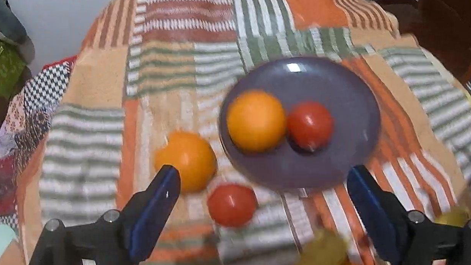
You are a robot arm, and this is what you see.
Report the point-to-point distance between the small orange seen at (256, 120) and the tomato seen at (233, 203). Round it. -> around 8 cm
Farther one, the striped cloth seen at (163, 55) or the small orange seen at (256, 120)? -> the striped cloth
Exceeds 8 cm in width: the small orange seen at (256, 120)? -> no
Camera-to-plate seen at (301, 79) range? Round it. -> around 31 cm
